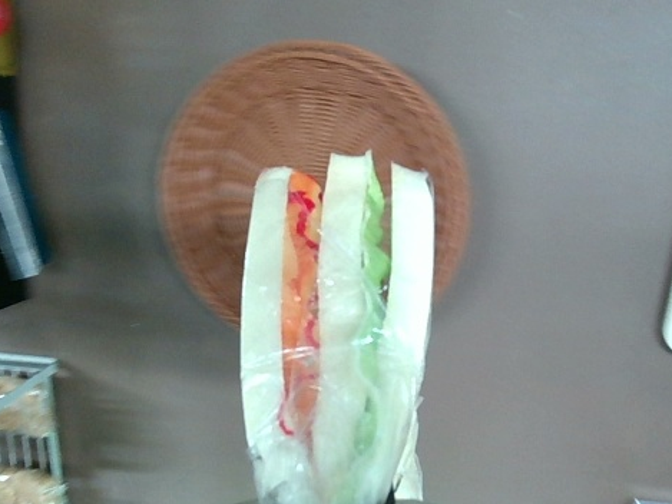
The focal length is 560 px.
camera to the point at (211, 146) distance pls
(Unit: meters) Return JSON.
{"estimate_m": 0.57}
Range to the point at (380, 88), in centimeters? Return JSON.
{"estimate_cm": 52}
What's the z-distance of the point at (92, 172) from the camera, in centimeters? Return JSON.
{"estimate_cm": 62}
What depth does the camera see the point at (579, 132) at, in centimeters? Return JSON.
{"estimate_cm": 53}
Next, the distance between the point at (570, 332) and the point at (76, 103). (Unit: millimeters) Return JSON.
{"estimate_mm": 569}
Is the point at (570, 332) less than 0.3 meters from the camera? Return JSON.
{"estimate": false}
